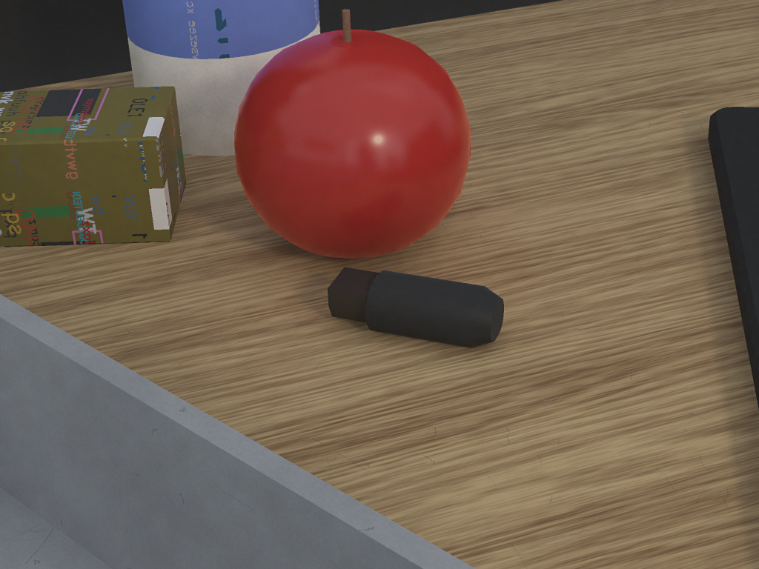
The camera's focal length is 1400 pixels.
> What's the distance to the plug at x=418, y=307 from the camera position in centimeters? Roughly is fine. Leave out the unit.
42
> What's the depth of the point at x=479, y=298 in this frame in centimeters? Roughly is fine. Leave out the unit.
41
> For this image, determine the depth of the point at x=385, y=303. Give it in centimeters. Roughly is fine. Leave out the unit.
42
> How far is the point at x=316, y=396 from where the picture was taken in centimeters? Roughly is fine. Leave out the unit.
40
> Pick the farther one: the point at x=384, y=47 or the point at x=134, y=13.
point at x=134, y=13
